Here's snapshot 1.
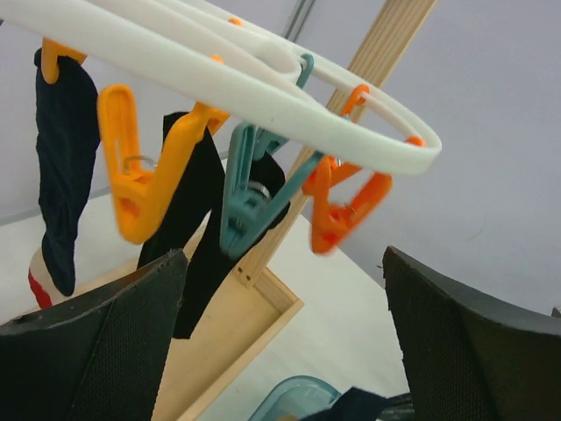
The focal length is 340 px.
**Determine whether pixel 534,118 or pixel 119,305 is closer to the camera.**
Pixel 119,305.

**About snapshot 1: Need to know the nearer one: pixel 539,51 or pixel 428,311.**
Pixel 428,311.

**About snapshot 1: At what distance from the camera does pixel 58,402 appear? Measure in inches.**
2.8 inches.

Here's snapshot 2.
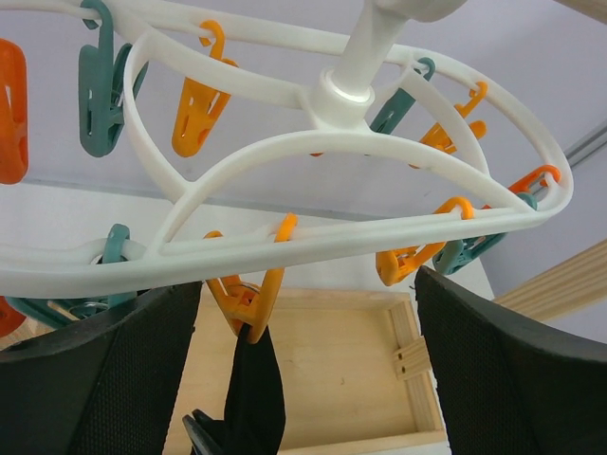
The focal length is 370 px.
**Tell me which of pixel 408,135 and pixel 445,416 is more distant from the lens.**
Pixel 408,135.

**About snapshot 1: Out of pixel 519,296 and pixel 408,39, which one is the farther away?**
Pixel 519,296.

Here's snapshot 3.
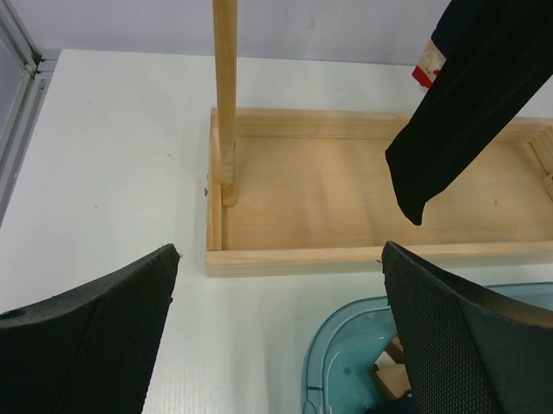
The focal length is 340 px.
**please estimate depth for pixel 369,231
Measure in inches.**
18.8 inches.

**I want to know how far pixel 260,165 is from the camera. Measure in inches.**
20.1 inches.

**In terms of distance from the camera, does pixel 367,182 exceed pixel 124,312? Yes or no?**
Yes.

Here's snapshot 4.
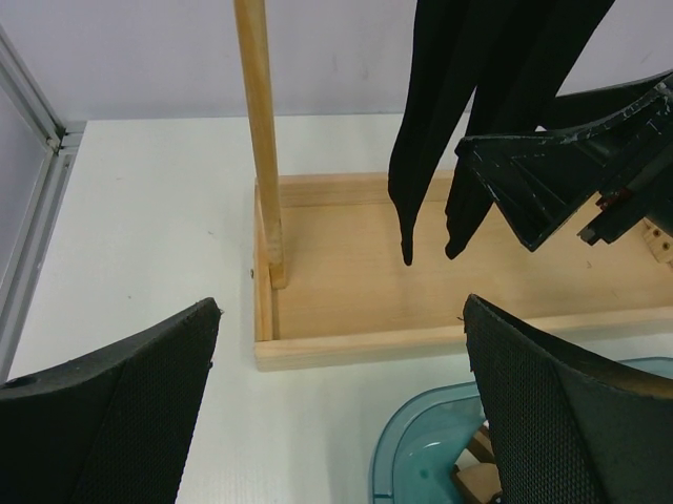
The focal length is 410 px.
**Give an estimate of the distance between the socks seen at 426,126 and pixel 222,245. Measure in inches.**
13.6 inches.

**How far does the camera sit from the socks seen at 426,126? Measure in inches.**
10.1 inches.

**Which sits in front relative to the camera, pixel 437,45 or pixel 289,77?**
Pixel 437,45.

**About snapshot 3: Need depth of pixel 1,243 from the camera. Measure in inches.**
16.4 inches.

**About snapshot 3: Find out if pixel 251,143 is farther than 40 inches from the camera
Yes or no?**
No.

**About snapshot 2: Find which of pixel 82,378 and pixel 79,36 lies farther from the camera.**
Pixel 79,36.

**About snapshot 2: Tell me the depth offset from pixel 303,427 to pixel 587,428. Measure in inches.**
-18.7 inches.

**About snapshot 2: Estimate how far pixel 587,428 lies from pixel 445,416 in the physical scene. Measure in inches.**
2.4 inches.

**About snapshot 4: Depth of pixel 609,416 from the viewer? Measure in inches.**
2.5 inches.

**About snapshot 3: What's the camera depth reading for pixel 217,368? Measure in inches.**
14.8 inches.

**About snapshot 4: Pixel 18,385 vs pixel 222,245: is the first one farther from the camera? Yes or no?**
No.

